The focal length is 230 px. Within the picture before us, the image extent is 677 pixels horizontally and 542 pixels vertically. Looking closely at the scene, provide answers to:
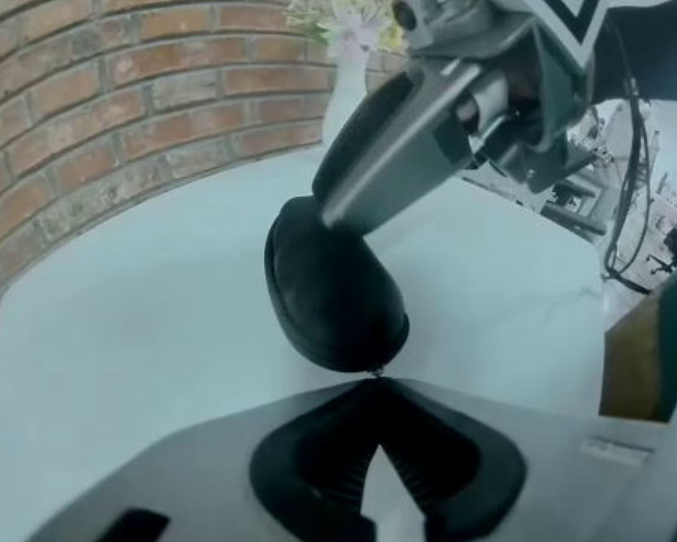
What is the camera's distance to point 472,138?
7.0 cm

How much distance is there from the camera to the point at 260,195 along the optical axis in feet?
1.067

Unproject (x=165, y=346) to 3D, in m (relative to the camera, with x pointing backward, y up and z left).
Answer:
(-0.155, -0.058, 0.137)

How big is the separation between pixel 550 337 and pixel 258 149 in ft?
1.798

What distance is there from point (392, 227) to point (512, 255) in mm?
147

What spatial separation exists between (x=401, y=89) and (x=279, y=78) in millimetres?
402

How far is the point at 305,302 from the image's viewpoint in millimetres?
125

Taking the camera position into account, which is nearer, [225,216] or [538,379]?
[538,379]

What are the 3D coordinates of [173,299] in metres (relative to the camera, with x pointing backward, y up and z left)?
(-0.188, -0.026, 0.152)

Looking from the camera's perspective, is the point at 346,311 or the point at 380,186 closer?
the point at 380,186

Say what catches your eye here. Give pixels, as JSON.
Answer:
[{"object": "glasses case", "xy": [332, 295]}]

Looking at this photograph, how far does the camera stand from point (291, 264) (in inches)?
5.33

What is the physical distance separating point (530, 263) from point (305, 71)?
21.16 inches

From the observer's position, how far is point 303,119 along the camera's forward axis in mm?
454

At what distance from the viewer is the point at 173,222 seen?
0.279m

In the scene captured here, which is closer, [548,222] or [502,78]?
[502,78]

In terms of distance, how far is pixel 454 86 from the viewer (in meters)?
0.058

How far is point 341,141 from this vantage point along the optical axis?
0.142 metres
